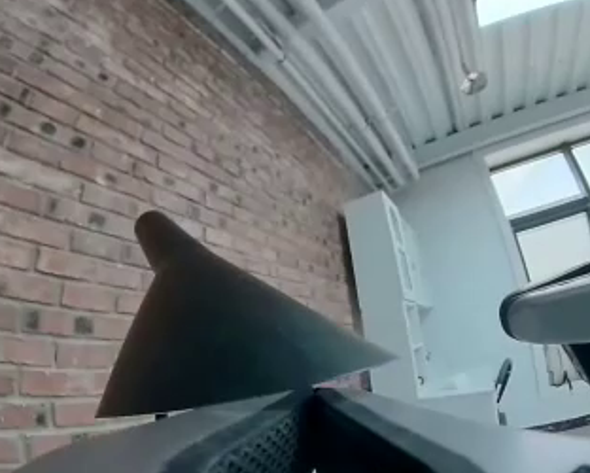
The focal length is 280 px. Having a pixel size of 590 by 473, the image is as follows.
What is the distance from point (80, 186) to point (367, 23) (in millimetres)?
2015

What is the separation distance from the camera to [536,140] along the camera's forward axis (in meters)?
2.345

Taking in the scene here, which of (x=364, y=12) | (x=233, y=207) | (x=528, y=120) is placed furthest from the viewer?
(x=528, y=120)

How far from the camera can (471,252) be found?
236.9 cm

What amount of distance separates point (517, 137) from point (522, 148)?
149 millimetres

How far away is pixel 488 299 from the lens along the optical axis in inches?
84.83

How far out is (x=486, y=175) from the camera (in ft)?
8.258

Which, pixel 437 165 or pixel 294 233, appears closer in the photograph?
pixel 294 233

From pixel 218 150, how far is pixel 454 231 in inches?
92.74

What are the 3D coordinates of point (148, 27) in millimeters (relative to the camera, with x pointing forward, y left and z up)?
(875, 548, 776)

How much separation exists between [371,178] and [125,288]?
2597 mm

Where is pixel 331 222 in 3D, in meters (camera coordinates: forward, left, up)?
(1.755, -0.228, 0.089)

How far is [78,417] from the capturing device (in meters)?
0.428

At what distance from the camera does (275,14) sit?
1229mm

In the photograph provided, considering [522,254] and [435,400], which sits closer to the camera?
[435,400]

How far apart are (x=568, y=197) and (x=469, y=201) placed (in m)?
1.122

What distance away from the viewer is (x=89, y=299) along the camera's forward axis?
0.533m

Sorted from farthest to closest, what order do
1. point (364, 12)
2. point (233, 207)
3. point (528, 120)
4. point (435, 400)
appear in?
point (528, 120)
point (364, 12)
point (435, 400)
point (233, 207)

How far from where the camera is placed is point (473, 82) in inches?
63.65

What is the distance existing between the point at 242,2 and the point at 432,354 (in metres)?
2.846

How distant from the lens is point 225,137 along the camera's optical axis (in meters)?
1.108

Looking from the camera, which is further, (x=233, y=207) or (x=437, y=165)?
(x=437, y=165)

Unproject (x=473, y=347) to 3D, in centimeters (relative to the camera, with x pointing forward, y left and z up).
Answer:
(208.7, -152.0, -94.2)
